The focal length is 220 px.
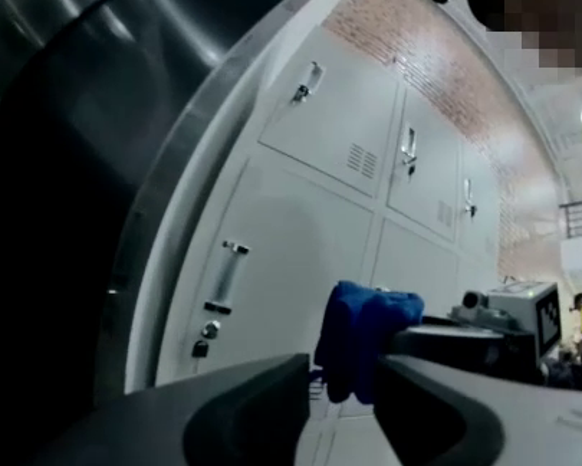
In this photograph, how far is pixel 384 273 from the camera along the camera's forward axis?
38.6 centimetres

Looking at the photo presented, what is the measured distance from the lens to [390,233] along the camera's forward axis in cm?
40.6

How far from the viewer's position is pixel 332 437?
297mm

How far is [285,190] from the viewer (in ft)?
1.20

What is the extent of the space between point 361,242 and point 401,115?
1.243 feet

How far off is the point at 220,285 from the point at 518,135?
3.71m

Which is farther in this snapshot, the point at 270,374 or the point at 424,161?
the point at 424,161

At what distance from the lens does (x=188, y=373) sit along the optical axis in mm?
277

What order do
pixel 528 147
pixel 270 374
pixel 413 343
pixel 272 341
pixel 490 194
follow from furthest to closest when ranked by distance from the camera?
pixel 528 147 → pixel 490 194 → pixel 272 341 → pixel 413 343 → pixel 270 374

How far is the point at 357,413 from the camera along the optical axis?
0.32m

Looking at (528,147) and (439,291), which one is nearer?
(439,291)

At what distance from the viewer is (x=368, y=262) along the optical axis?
1.249ft

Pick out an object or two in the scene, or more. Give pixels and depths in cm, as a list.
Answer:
- cloth (367,338): 10.6 cm
- lockers (312,209): 37.2 cm

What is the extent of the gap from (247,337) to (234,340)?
0.02 m

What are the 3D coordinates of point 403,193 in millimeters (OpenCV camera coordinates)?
(244, -93, 436)

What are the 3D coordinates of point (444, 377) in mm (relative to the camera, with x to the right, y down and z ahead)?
(51, 50, 52)

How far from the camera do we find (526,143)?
1.88 meters

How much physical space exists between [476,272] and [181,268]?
27.98 inches
